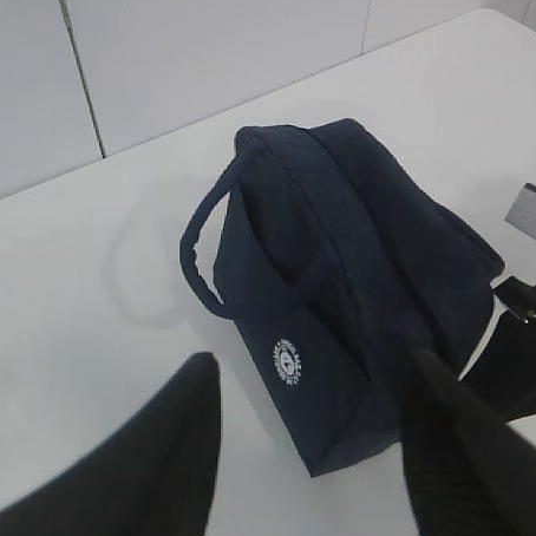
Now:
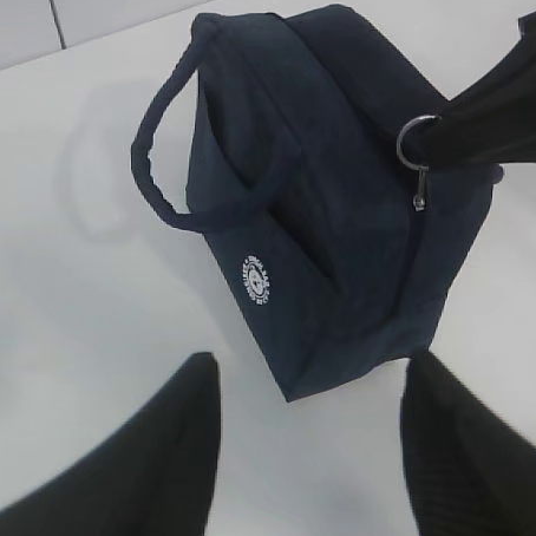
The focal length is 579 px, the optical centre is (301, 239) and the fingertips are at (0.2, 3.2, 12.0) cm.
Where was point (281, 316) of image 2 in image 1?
[310, 398]
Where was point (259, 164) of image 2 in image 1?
[299, 264]
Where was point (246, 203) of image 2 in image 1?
[286, 297]
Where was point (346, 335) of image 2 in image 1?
[372, 422]
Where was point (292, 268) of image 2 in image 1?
[326, 356]
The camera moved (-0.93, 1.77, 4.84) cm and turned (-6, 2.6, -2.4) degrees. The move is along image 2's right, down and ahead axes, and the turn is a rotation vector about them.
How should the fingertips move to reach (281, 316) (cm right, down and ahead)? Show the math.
Match in image 1: (310, 398)
Lens distortion: small, but the shift is too small to rely on once the turn is undone
Depth ≈ 37.2 cm
Right of the camera = (x - centre x) · depth / focal length = (281 - 301) · 37.2 / 579 = -1.3 cm
Down from the camera = (y - centre y) · depth / focal length = (316 - 239) · 37.2 / 579 = 4.9 cm
From the fingertips = (right, down, depth) - fingertips = (-1.3, 4.9, 37.2) - (0.2, 3.2, 12.0) = (-1.5, 1.7, 25.2) cm
Would the fingertips close on that exact spot? no
